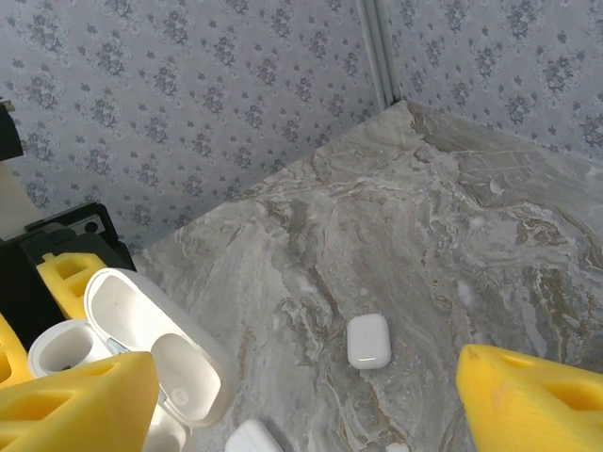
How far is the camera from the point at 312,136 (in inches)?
31.56

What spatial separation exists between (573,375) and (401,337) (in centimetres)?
33.3

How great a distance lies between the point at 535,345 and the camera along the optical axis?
0.339 meters

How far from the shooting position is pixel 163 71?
61.8cm

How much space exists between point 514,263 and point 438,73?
40.9cm

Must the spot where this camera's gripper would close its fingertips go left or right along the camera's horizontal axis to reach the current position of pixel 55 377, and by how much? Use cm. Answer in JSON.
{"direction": "left", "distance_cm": 5.3}

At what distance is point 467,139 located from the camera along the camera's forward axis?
597 mm

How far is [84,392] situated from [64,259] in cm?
9.6

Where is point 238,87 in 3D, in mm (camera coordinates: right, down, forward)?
(-120, -258, 685)

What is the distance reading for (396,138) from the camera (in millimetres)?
672

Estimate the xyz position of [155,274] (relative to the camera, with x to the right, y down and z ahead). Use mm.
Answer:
(-249, 83, 621)

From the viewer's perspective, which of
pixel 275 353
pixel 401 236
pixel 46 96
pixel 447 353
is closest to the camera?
pixel 447 353

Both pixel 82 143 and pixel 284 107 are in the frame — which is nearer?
pixel 82 143

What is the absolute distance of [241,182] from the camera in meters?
0.781

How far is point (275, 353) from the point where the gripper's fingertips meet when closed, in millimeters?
355

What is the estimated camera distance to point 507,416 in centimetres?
7.3

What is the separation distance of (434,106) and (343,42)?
0.221 metres

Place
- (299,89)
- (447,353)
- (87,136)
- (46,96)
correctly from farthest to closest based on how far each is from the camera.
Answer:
(299,89) → (87,136) → (46,96) → (447,353)

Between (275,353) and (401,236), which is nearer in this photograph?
(275,353)

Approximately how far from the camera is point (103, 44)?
1.854 feet

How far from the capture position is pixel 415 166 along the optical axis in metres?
0.594

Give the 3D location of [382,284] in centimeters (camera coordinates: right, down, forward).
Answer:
(9.6, 7.2, 44.8)

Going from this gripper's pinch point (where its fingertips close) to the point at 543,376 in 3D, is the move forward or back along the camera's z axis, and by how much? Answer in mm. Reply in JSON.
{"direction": "back", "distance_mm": 21}

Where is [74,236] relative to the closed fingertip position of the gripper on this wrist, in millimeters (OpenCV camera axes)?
(-102, -31, 68)

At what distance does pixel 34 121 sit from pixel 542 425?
2.363ft

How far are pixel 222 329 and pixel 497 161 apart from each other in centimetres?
45.5
